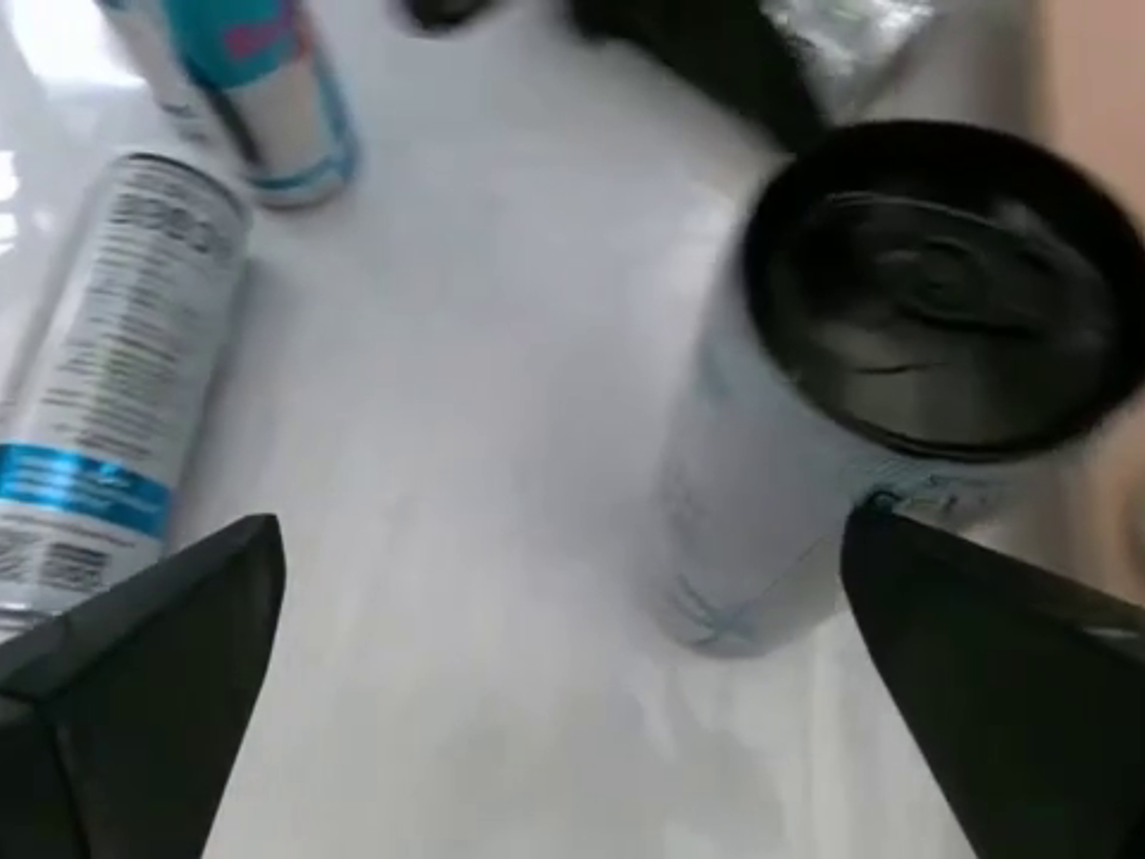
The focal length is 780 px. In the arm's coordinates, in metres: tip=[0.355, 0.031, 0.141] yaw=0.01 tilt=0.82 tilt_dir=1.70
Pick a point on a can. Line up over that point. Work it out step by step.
Can: pixel (65, 523)
Going straight down, the gripper lands at: (582, 691)
Offset right in the image: about -0.141 m
Offset up in the image: about 0.039 m
Image right, in the arm's axes = (cos(yaw), sin(yaw)) = (cos(0.01), sin(0.01)) = (1.000, 0.010)
Image up, in the arm's axes = (-sin(yaw), cos(yaw)) = (-0.010, 1.000)
Move = offset right * image right + offset up * image up = -0.141 * (1.000, 0.010) + 0.039 * (-0.010, 1.000) = (-0.141, 0.038) m
Target = tip + move = (0.355, 0.031) + (-0.141, 0.038) = (0.214, 0.069) m
Length of the move = sqrt((-0.141)^2 + 0.038^2) = 0.146 m
Lined up already (within 0.02 m)? 0.146 >= 0.02, so no
